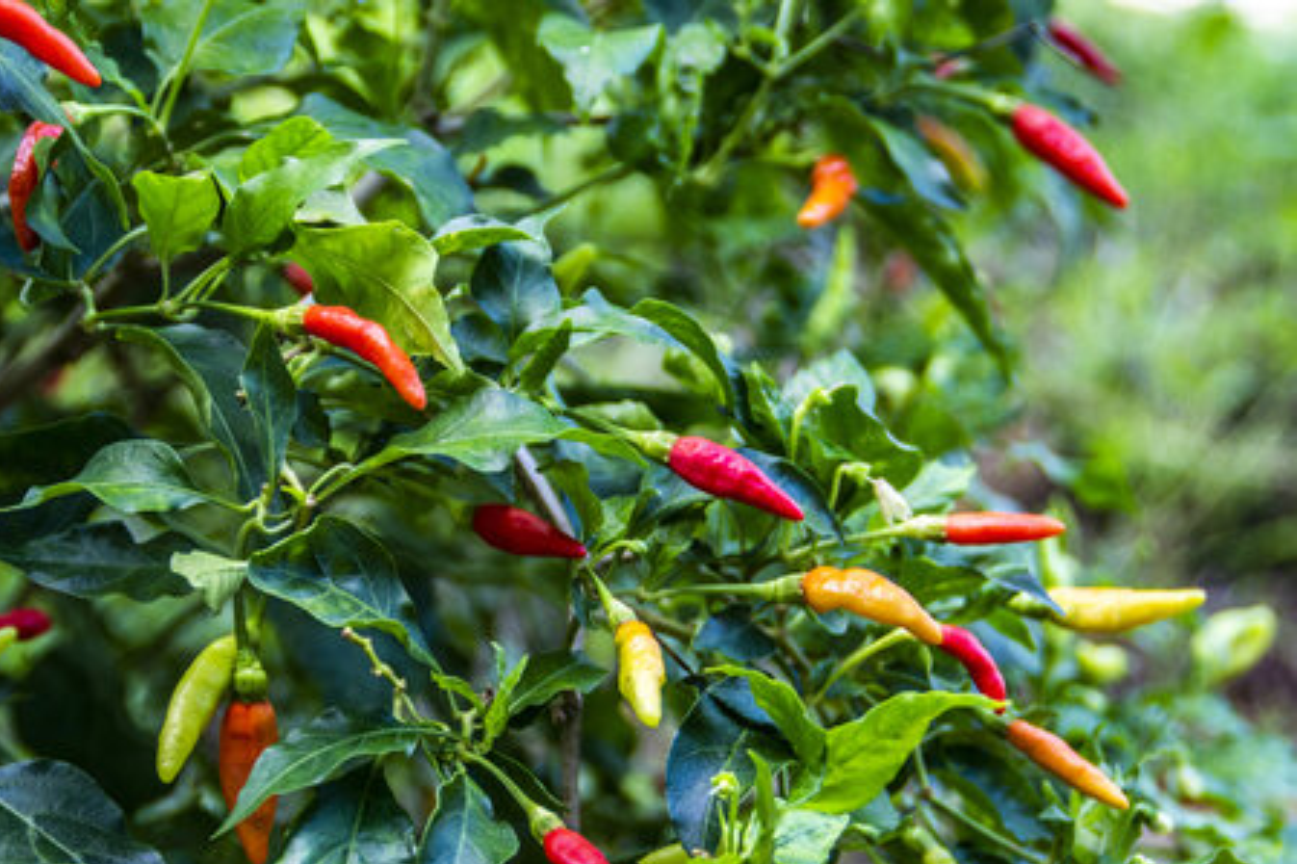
Work out how far the curved chili pepper at (241, 764) is from the camera's viewpoint. Use centimetres. Leave out the unit.
53.5

how wide the yellow chili pepper at (1122, 608) is, in centimetres? Leave out the unit.
1.1

What distance separates the green leaf at (62, 839) from the camera, in centimetres? Leave out the unit.
53.2

real length of the green chili pepper at (194, 703), in centimetres? Leave out the unit.
3.9

